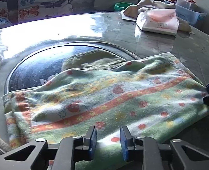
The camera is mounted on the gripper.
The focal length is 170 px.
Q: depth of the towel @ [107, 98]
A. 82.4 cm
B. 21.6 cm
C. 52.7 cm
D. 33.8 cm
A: B. 21.6 cm
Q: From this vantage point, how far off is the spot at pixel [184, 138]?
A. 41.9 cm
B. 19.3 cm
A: B. 19.3 cm
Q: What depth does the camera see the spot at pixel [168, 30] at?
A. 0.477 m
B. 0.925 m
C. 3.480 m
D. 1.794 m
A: A. 0.477 m
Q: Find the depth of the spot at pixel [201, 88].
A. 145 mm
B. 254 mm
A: B. 254 mm
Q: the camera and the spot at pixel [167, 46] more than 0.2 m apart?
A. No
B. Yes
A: B. Yes
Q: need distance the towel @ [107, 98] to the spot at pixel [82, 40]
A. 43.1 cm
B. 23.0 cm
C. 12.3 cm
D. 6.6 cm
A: B. 23.0 cm
